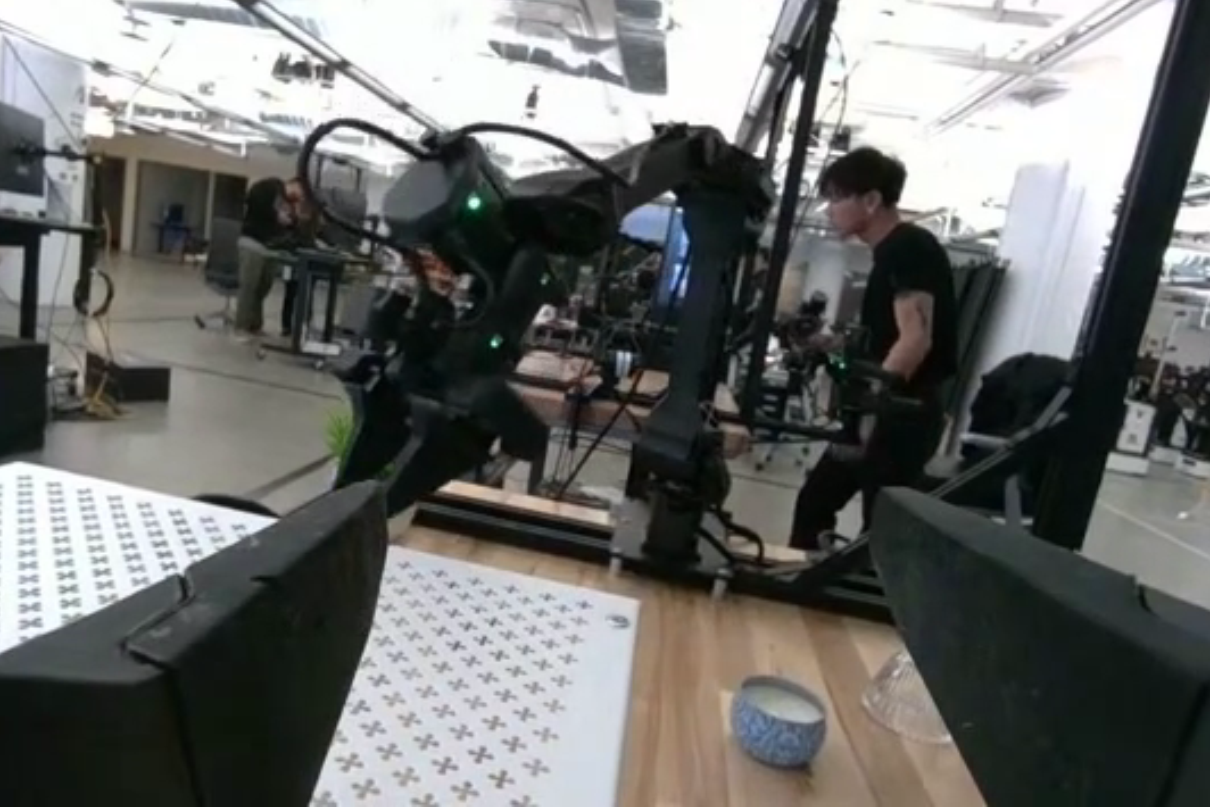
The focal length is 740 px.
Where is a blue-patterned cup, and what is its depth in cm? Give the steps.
Position in the image: (778, 714)
Opposite edges: (732, 711), (824, 734)
Size in the image = sqrt((824 - 732)**2 + (734 - 711)**2) = 95 px
Actual size ~ 6.0 cm
Depth = focal length * actual size / size in the image = 740 * 6.0 / 95 = 46.7 cm
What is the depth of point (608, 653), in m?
0.275
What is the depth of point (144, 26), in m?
4.785
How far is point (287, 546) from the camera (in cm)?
8.4
